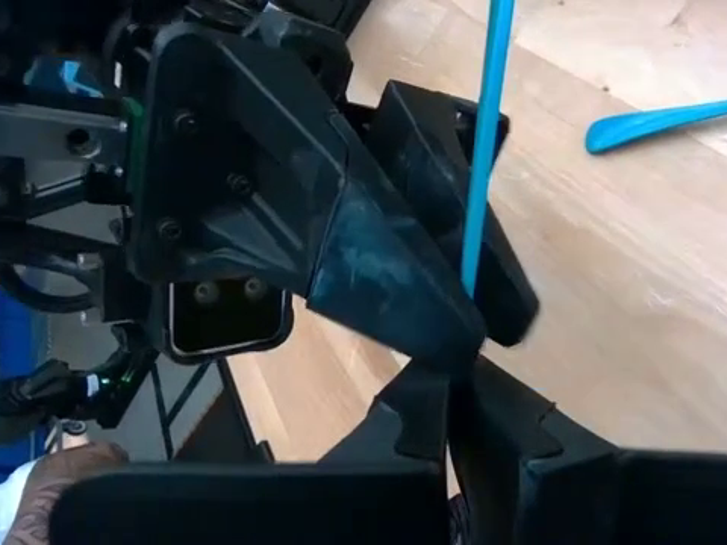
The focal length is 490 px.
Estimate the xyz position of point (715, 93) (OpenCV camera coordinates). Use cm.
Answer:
(18.9, -9.6, 24.7)

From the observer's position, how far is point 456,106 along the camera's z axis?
145mm

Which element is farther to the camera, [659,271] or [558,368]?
[558,368]

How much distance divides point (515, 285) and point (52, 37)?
11.0 centimetres

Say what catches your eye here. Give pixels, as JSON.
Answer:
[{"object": "slim light-blue handle", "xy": [488, 137]}]

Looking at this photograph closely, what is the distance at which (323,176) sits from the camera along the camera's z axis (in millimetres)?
91

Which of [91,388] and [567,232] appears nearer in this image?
[567,232]

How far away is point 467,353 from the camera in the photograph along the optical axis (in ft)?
0.278

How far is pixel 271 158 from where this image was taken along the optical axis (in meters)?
0.106

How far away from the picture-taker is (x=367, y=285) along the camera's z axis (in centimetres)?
9.1

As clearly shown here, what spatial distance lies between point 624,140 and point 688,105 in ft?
0.118

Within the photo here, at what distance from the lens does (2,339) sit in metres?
3.614

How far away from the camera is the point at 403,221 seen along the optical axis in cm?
8.8

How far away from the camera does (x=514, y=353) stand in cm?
30.3

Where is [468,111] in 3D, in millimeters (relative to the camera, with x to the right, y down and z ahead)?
(33, -50, 150)

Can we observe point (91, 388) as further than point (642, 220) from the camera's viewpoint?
Yes

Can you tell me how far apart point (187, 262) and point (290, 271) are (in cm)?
3.0

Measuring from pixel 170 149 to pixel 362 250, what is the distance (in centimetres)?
4.5
